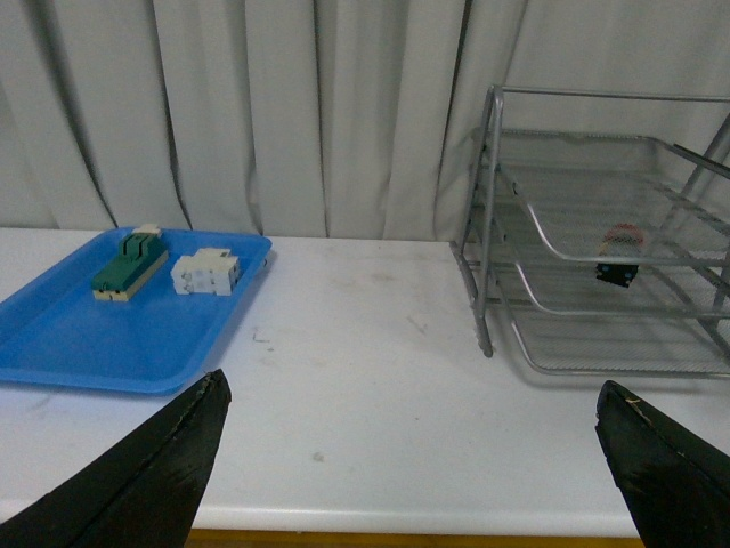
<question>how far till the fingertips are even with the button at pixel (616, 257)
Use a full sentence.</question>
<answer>The remaining forward travel before the fingers are even with the button at pixel (616, 257) is 25.8 cm.</answer>
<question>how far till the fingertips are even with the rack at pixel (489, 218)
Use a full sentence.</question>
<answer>The remaining forward travel before the fingers are even with the rack at pixel (489, 218) is 38.8 cm.</answer>
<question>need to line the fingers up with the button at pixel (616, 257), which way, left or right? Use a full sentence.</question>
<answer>To line up with the button at pixel (616, 257), the gripper must shift right.</answer>
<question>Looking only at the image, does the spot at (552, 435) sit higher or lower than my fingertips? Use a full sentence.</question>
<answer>The spot at (552, 435) is lower in the image.</answer>
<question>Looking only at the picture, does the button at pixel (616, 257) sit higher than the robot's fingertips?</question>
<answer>Yes.</answer>
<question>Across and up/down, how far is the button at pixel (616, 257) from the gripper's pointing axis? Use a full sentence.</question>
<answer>In gripper coordinates, pointing the fingers straight at the button at pixel (616, 257) calls for a shift of 20.1 cm to the right and 10.2 cm down.</answer>
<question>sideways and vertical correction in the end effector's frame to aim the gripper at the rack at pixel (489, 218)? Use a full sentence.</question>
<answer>To center the rack at pixel (489, 218) on the tool axis, the gripper moves 12.9 cm to the right and 12.1 cm down.</answer>
